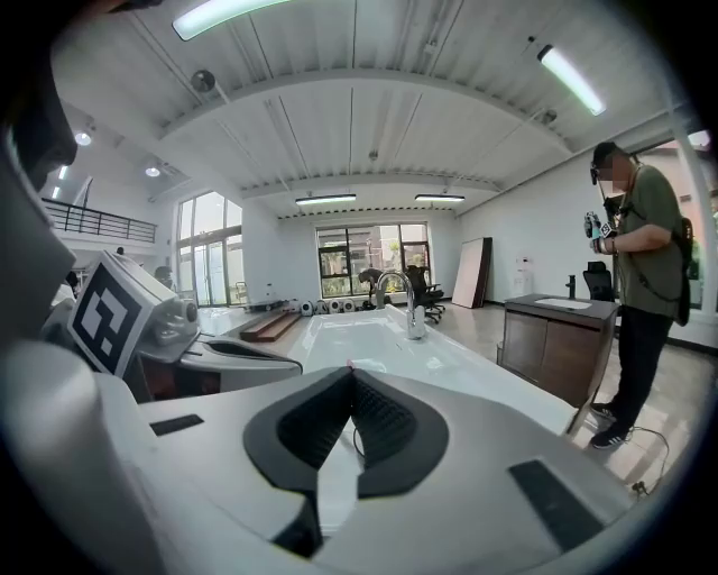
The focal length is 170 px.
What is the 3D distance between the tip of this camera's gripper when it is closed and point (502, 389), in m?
0.322

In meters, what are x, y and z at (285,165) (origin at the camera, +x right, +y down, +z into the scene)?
(-1.052, -1.754, 2.040)

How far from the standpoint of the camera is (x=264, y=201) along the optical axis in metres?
3.040

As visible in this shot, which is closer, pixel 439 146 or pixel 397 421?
pixel 397 421

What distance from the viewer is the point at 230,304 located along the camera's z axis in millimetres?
4498

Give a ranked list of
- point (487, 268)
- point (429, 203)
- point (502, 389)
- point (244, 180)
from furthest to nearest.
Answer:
1. point (429, 203)
2. point (487, 268)
3. point (244, 180)
4. point (502, 389)

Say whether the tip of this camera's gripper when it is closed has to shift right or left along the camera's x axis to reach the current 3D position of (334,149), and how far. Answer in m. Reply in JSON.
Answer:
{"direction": "left", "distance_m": 0.300}

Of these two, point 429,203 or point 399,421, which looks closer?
point 399,421

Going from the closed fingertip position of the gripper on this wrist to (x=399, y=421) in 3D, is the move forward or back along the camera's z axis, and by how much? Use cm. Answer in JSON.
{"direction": "back", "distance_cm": 4.0}

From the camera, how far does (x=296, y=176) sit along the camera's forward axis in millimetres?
2383

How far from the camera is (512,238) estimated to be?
272.1 centimetres

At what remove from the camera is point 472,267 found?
3.607 metres

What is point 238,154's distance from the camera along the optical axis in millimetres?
1564

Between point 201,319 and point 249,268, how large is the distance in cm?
184.4

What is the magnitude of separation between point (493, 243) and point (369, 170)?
317.8 centimetres

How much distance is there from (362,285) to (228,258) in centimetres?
419.4

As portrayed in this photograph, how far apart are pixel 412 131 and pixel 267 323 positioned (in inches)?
147.93

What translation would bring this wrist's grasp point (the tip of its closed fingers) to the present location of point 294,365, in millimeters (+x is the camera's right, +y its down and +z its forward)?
(-49, 16, 29)

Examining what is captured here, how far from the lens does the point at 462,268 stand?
3.963 meters

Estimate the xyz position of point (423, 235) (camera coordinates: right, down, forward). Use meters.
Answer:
(1.861, -1.462, 4.536)

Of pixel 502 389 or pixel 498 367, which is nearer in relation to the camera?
pixel 502 389

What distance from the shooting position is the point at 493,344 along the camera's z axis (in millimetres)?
1746

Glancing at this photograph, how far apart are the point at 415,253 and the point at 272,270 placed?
3.965 m

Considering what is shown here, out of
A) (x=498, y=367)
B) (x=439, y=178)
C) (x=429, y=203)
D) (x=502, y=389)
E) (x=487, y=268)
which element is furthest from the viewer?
(x=429, y=203)

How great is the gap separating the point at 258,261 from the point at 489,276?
5.915 meters

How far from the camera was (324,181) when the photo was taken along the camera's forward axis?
98.22 inches

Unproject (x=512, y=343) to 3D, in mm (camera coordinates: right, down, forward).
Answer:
(1145, 420, 967)
